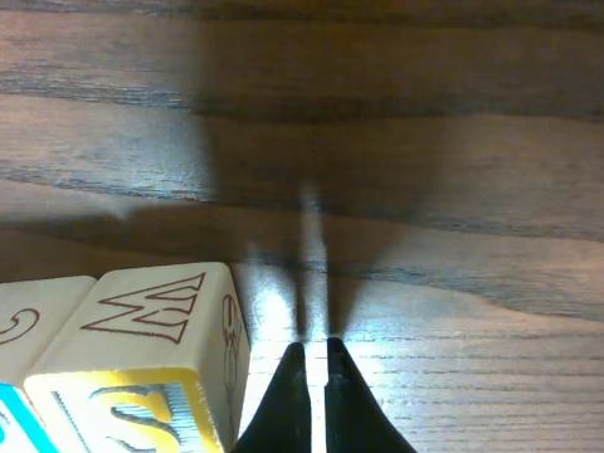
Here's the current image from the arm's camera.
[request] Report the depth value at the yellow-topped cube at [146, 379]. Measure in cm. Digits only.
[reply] 6.8
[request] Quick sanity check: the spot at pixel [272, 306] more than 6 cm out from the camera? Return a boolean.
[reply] true
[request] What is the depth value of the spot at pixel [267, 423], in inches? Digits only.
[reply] 2.4
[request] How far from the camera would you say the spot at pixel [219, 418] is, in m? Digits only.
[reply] 0.076
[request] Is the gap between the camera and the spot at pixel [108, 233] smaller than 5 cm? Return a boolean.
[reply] false
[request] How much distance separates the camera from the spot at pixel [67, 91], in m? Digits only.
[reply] 0.074
